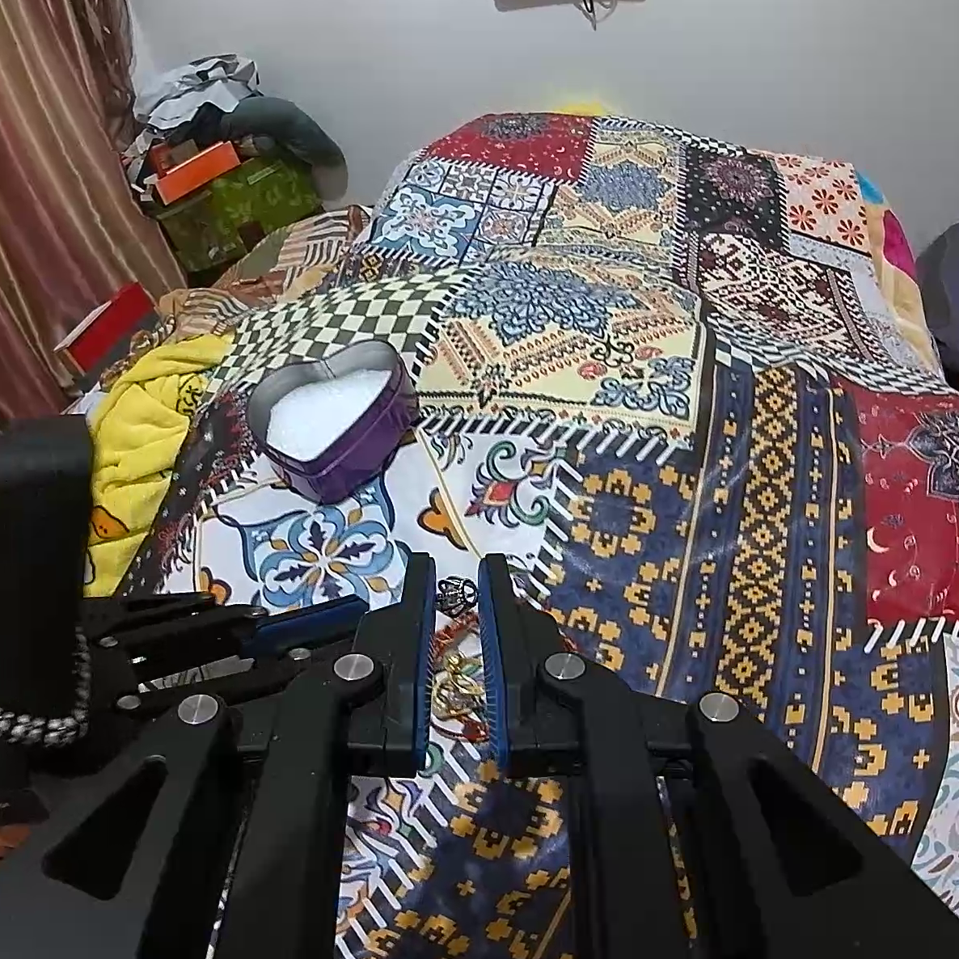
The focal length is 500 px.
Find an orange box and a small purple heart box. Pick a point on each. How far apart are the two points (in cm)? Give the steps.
Orange box: at (218, 159), depth ≈ 125.9 cm
Small purple heart box: at (362, 451), depth ≈ 26.3 cm
Difference in the image plane ≈ 113.0 cm
Depth difference = 125.9 − 26.3 = 99.6 cm
Straight-line distance = √(difference in the image plane² + depth difference²) = √(113.0² + 99.6²) = 150.6 cm
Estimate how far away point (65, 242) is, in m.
1.30
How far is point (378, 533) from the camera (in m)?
0.25
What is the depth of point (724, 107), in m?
0.95
